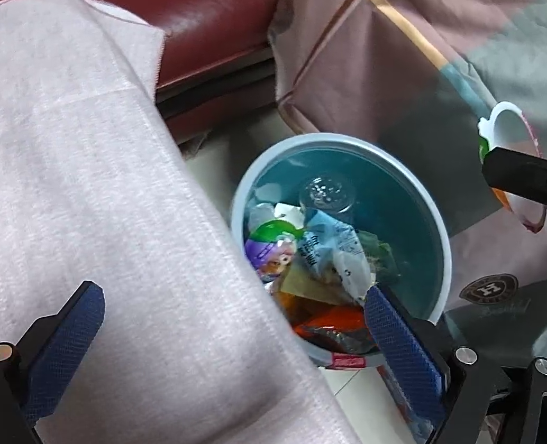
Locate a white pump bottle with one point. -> Not visible.
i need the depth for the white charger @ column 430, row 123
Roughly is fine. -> Can't see any white charger.
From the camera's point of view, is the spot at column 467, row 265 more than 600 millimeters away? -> No.
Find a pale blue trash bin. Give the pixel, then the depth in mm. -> column 446, row 245, 312 millimeters
